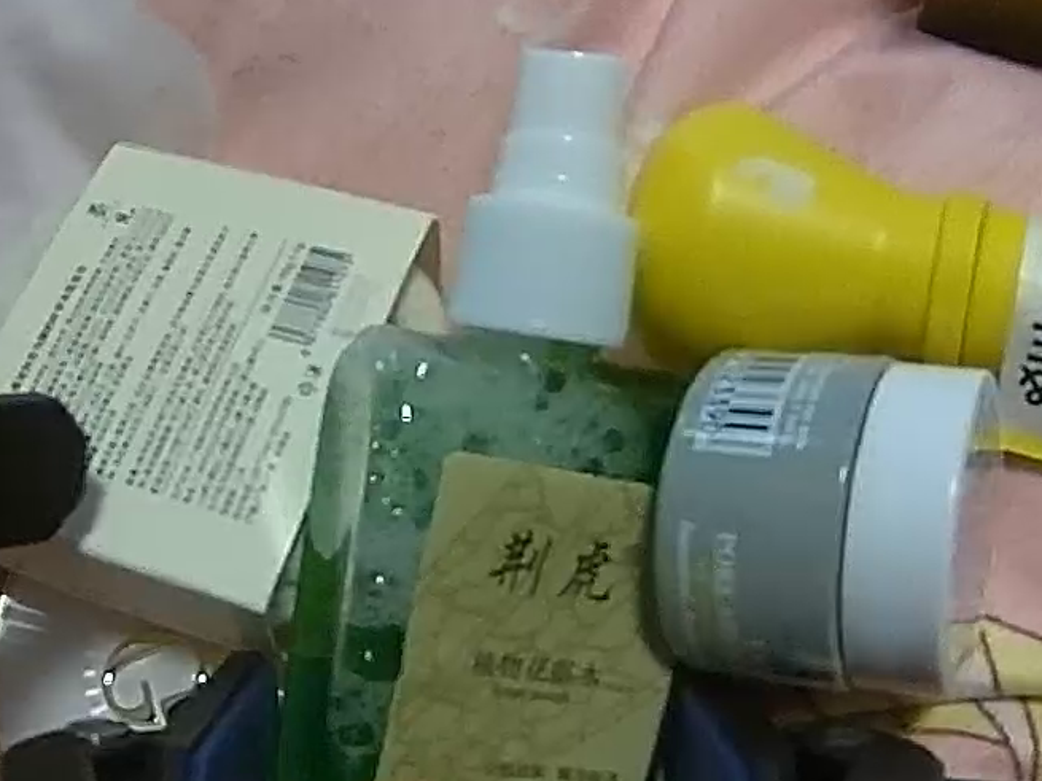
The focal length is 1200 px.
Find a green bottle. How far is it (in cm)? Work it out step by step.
Location: (470, 672)
Edges: (312, 489), (648, 526)
Span in the image = √((648 - 312)² + (526 - 489)²) = 338 px
Real span ≈ 4.0 cm
Distance = focal length × real span / span in the image = 1200 × 4.0 / 338 = 14.2 cm
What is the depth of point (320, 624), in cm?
13.6
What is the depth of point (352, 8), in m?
0.192
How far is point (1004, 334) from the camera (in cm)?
13.8
